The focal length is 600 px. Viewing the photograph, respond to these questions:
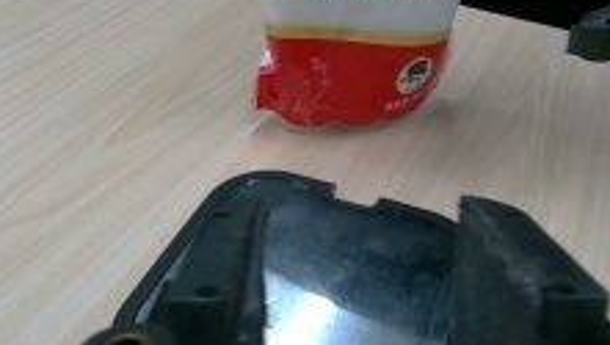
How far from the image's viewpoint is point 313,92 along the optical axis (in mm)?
307

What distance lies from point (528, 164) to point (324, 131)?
11.2cm

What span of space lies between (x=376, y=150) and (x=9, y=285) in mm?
187

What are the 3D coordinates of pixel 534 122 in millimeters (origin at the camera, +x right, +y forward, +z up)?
(134, 350, 29)

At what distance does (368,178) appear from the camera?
30.5 centimetres

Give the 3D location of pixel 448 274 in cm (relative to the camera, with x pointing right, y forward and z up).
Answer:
(3.6, 15.0, -2.6)

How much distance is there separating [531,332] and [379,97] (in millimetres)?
248

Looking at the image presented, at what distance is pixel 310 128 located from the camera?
0.336 meters

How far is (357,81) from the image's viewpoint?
0.303 metres

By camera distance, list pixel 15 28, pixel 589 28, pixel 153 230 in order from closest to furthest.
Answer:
pixel 589 28 < pixel 153 230 < pixel 15 28

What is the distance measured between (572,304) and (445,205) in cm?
22.6

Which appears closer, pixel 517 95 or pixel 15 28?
pixel 517 95

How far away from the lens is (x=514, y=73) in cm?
39.4

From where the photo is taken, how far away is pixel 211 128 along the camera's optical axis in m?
0.332

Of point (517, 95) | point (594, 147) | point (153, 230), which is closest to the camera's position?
point (153, 230)

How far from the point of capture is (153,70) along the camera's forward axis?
0.376 m

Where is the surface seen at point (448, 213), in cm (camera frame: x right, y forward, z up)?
(6.9, 28.7, -2.0)

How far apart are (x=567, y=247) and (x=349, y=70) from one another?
0.436 ft

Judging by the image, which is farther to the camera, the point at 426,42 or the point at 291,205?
the point at 426,42

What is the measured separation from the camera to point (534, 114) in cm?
35.6

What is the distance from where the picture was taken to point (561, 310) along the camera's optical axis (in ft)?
0.227

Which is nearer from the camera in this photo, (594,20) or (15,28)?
(594,20)
